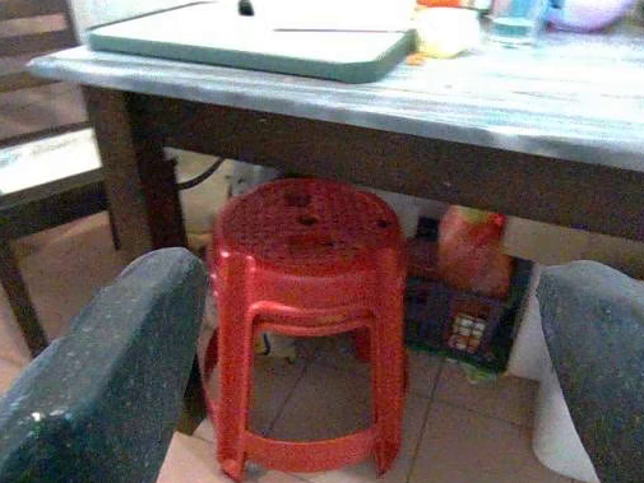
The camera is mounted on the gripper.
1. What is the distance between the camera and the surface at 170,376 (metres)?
0.081 m.
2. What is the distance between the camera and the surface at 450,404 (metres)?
1.082 m.
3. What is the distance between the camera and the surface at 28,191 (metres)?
0.953 m.
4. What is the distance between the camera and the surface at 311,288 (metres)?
0.703 m.
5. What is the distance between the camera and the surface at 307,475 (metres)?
0.945 m.
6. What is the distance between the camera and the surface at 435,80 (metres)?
0.533 m.
